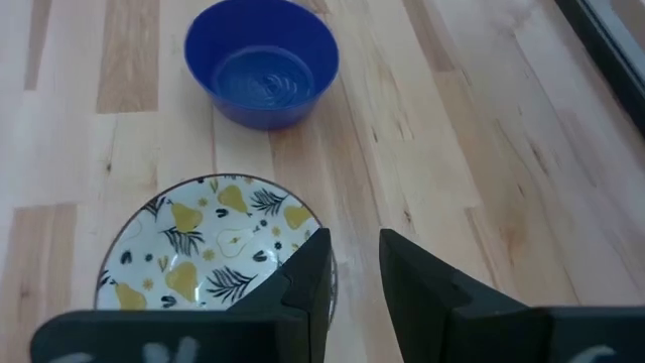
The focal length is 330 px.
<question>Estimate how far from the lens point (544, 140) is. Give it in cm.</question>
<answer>around 33.0 cm</answer>
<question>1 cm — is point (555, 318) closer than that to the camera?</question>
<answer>no</answer>
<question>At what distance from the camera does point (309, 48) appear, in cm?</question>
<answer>around 29.4 cm</answer>
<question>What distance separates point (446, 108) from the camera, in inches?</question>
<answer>around 12.8 in</answer>
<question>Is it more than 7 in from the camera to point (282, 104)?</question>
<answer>yes</answer>
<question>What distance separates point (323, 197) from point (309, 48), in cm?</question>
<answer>around 13.6 cm</answer>
